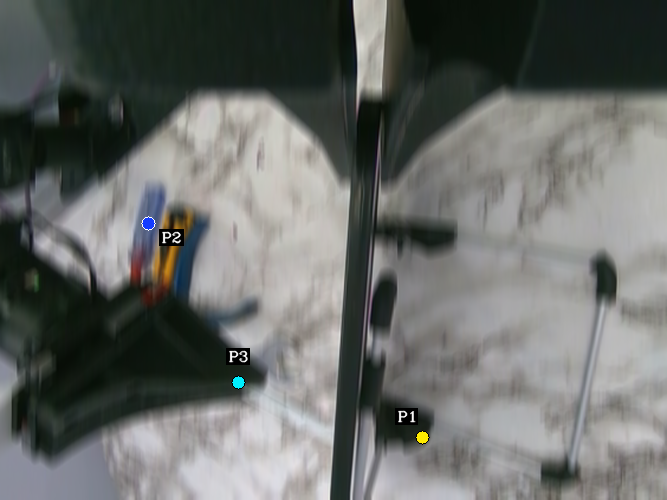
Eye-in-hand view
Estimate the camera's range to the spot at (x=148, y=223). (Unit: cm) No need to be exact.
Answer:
52 cm
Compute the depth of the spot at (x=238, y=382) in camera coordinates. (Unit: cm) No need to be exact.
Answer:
29 cm
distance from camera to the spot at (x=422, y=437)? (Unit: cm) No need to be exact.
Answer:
35 cm
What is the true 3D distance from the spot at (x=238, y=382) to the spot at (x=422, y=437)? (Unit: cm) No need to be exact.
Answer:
15 cm
